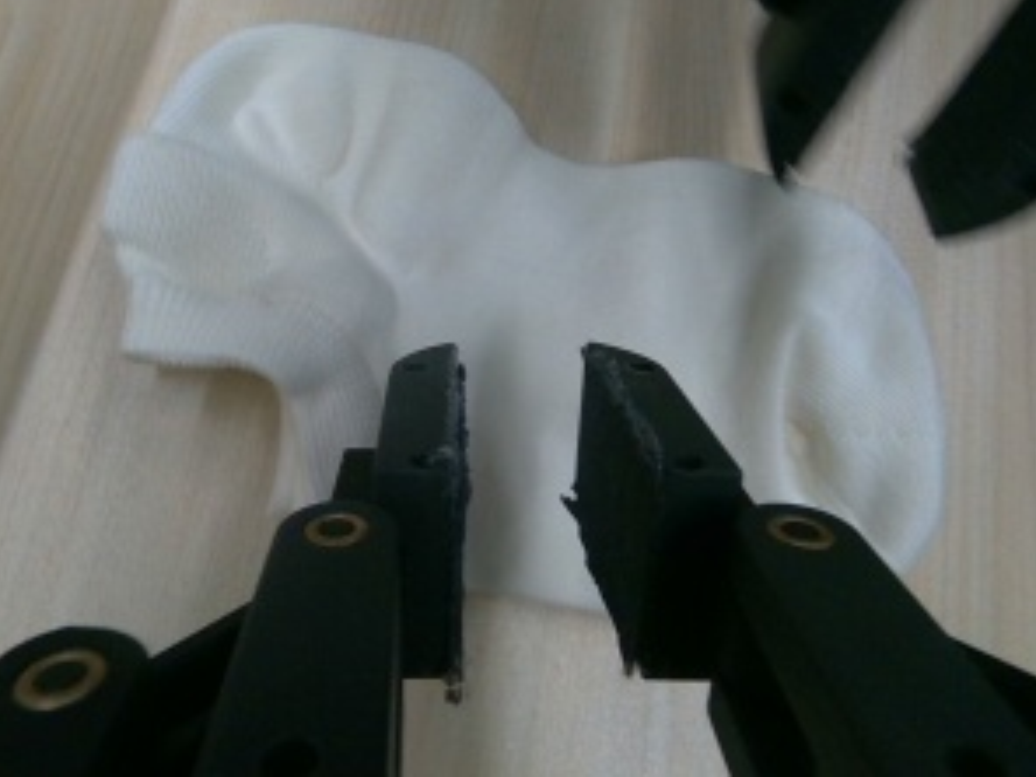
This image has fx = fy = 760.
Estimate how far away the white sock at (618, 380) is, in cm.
13.8
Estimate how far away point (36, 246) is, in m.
0.139
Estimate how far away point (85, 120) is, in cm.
14.6
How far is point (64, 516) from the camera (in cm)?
12.8
